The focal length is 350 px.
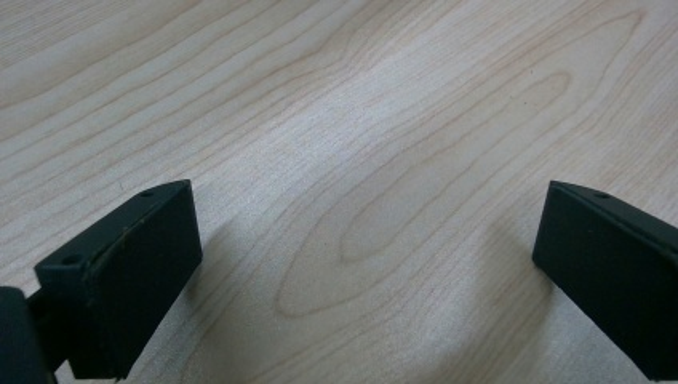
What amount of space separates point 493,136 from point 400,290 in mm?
70

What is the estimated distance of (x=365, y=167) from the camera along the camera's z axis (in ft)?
0.414

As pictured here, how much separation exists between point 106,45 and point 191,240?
0.119m

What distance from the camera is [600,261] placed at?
7.2 centimetres

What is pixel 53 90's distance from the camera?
140 mm

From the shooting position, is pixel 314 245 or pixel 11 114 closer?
pixel 314 245

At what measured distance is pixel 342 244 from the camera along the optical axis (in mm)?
114

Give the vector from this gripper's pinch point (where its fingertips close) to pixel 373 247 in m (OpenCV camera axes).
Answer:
(0.001, 0.016, 0.002)

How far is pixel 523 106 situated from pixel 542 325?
84 millimetres

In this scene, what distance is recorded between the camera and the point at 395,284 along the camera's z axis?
10.9 cm

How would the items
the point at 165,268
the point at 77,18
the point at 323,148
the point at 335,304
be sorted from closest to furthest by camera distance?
the point at 165,268 → the point at 335,304 → the point at 323,148 → the point at 77,18

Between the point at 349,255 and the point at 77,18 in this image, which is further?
the point at 77,18

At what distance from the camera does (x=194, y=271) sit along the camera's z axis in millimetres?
104

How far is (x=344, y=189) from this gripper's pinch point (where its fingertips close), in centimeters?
1.4

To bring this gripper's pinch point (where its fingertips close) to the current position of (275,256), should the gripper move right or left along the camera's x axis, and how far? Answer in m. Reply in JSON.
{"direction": "left", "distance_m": 0.030}

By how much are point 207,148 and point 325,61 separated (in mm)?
62

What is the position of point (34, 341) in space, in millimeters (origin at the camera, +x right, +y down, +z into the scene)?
(-43, 21, 49)

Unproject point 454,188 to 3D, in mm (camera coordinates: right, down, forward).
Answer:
(41, -2, 123)

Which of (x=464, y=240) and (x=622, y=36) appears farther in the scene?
(x=622, y=36)

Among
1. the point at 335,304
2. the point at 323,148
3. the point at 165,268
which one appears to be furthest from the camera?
the point at 323,148

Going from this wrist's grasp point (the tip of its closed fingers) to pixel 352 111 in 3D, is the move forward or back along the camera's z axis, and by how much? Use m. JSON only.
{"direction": "forward", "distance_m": 0.026}

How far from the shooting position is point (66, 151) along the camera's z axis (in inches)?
5.03

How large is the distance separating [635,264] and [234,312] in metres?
0.099

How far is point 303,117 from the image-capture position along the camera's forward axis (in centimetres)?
13.6

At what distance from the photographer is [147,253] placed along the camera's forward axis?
7.0cm

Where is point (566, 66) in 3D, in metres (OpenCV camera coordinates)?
(0.099, -0.055, 0.149)
